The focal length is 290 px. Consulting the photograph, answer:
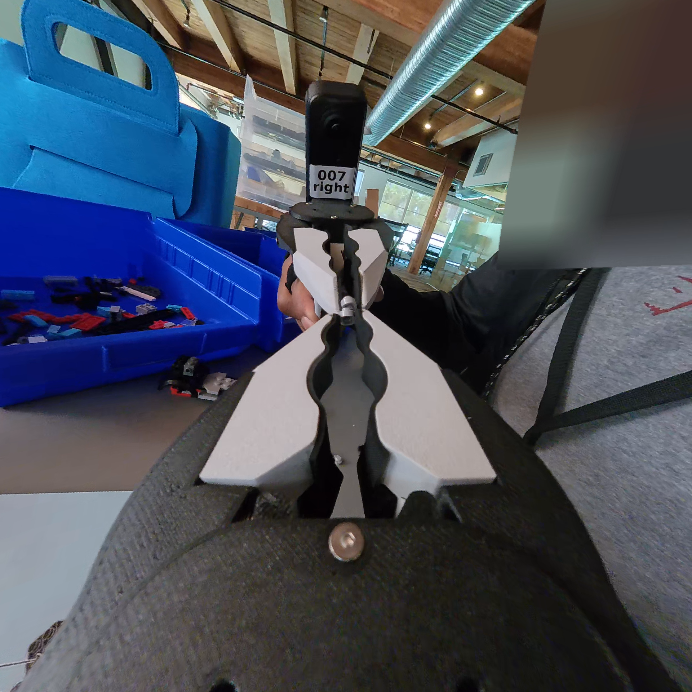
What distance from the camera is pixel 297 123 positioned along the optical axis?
1.48m

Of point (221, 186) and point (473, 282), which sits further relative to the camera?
point (221, 186)

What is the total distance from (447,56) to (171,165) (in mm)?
3336

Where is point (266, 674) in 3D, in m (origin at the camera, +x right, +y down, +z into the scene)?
(-0.010, 0.043, 0.038)

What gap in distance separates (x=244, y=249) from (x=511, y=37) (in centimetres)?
418.0

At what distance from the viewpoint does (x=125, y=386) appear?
0.25 metres

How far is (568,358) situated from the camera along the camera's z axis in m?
0.25

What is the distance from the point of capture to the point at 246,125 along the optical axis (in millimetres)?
1452

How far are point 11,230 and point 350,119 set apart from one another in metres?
0.42

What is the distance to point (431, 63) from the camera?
2.76 meters

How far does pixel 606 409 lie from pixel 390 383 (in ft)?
0.67

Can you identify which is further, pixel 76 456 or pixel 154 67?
pixel 154 67

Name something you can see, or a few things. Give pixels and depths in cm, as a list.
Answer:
- blue bin (224,299): 35.2 cm
- blue felt bag (93,131): 41.8 cm

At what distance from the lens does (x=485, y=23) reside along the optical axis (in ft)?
6.81

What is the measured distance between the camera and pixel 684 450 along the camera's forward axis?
16.9cm

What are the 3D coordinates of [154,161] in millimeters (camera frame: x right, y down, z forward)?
(-294, -283, 445)

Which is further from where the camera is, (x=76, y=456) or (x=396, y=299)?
(x=396, y=299)

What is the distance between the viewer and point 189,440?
0.07 metres
